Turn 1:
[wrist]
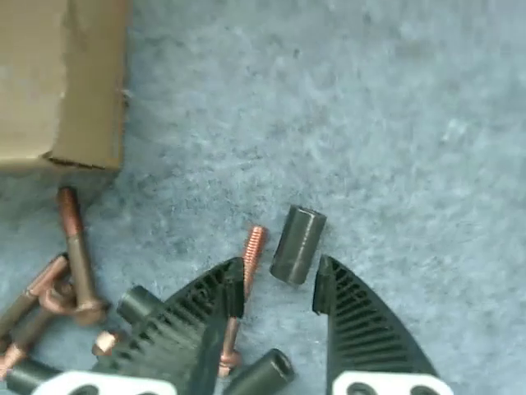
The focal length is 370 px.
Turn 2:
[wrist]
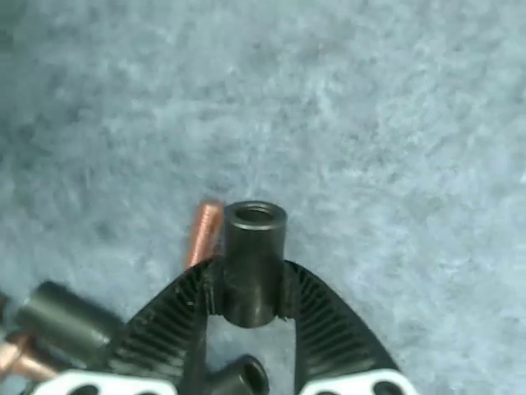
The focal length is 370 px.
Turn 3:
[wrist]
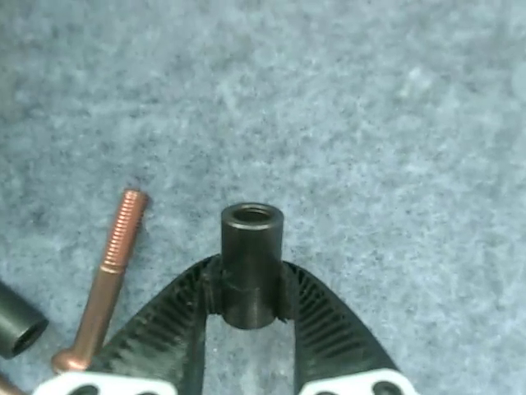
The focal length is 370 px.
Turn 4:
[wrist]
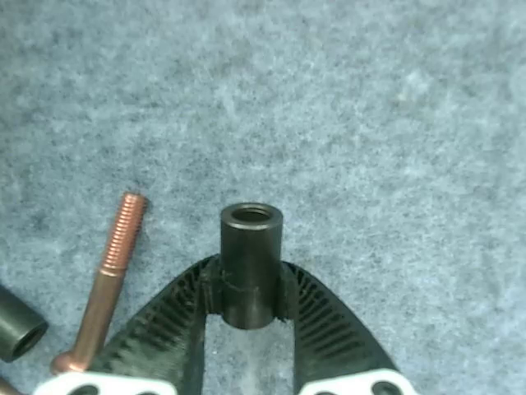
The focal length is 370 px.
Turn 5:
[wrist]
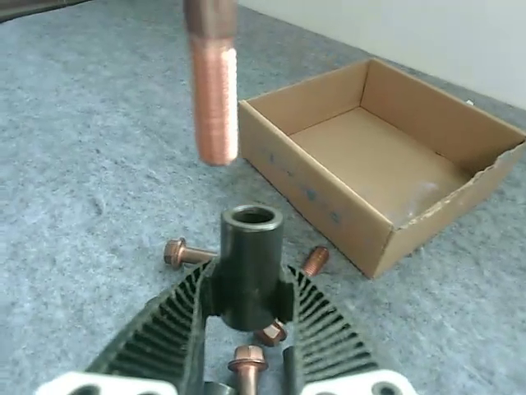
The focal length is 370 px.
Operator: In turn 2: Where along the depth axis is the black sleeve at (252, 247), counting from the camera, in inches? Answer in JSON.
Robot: {"value_in": 4.1}
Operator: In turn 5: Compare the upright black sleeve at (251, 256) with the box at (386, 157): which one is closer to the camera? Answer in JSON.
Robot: {"value": "upright black sleeve"}
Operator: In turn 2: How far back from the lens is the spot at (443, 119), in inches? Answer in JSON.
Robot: {"value_in": 4.4}
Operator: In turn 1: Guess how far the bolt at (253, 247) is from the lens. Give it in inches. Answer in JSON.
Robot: {"value_in": 7.1}
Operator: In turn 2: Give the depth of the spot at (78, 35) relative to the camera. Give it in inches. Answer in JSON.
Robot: {"value_in": 4.3}
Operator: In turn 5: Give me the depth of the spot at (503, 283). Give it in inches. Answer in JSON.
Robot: {"value_in": 9.3}
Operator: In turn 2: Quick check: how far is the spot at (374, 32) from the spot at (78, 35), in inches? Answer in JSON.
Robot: {"value_in": 3.4}
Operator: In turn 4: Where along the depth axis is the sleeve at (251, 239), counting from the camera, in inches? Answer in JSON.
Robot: {"value_in": 4.0}
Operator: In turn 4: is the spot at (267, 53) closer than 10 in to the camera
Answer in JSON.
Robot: {"value": true}
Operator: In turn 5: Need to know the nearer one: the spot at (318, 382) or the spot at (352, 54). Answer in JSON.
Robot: {"value": "spot at (318, 382)"}
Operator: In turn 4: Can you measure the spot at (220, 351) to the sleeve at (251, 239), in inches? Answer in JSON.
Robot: {"value_in": 2.3}
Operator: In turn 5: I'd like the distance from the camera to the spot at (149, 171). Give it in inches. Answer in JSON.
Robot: {"value_in": 11.8}
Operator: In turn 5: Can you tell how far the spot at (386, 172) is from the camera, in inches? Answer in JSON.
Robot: {"value_in": 12.1}
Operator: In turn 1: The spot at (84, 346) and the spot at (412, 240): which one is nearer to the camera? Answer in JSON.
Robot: {"value": "spot at (412, 240)"}
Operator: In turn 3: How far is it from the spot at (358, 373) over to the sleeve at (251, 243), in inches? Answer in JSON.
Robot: {"value_in": 1.7}
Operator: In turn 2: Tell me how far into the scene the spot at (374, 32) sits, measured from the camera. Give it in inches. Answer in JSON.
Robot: {"value_in": 4.1}
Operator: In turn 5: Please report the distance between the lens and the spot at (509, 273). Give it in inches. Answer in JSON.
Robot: {"value_in": 9.5}
